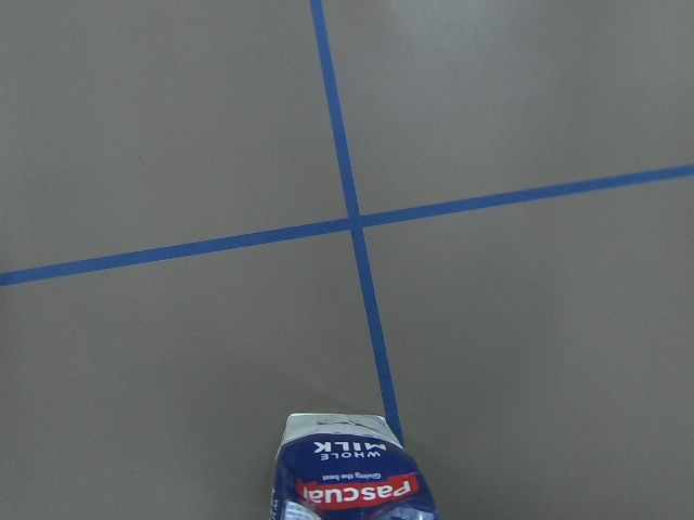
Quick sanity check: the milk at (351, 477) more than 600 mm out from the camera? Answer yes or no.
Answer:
no
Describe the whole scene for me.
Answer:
The camera looks at a plain grey surface divided by two blue lines that cross near the middle. At the bottom edge, partly cut off, is a dark blue and white container with a red Pascual label and the words "whole milk", which appear upside down. The rest of the surface is mostly empty.
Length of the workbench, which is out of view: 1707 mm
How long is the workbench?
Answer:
The workbench is 1707 mm long.
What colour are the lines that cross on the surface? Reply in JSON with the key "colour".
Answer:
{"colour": "blue"}
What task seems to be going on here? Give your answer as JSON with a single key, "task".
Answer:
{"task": "probably picking up or moving the item at the bottom edge of the view, though a single photo doesn't make this certain"}
